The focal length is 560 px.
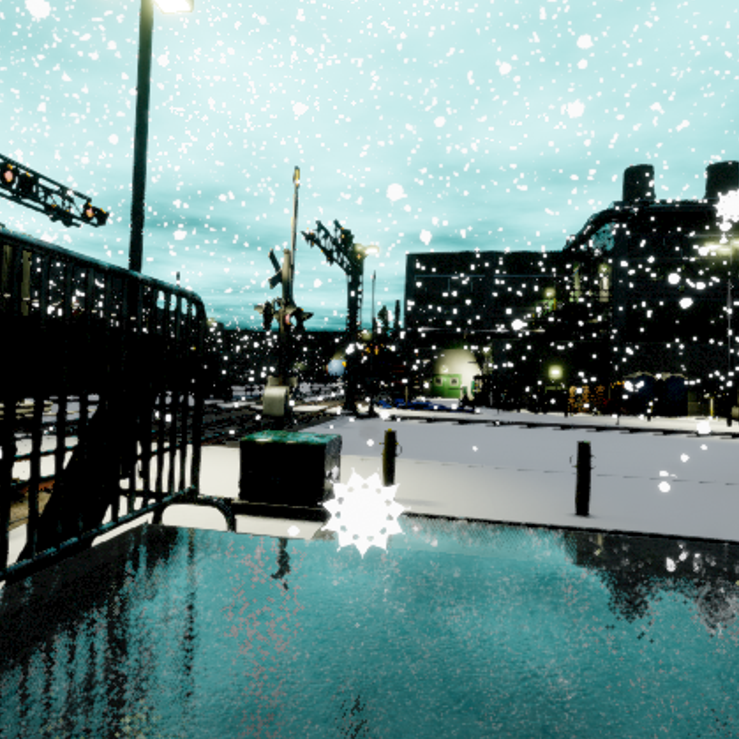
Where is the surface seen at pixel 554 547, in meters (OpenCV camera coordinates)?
(2.37, 2.31, 7.58)

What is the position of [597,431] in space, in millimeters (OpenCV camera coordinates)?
(10721, 2938, 27845)

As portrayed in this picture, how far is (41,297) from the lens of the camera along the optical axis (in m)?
1.41

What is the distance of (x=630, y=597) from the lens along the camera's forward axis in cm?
186

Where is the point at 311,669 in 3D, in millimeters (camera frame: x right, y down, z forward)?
(-137, 680, 1289)

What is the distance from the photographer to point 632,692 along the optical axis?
50.8 inches

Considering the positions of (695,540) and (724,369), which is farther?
(724,369)

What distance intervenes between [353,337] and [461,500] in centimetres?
2206

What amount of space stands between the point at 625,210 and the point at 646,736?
43.5m

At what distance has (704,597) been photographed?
1.90 metres

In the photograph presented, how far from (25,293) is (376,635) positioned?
29.7 feet

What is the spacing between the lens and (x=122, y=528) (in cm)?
768

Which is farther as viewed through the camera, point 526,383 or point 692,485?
point 526,383

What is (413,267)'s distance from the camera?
194ft

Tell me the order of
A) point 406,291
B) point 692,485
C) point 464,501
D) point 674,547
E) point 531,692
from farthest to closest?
point 406,291
point 692,485
point 464,501
point 674,547
point 531,692

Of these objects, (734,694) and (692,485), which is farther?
(692,485)

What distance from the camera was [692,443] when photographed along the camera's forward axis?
79.3 feet

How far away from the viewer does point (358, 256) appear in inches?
1109

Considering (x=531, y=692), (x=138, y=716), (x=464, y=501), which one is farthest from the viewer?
(x=464, y=501)

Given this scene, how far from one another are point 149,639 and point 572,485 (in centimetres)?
1151

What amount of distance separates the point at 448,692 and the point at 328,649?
306 mm

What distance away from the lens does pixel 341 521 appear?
1.26 metres

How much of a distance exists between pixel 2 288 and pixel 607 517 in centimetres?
990
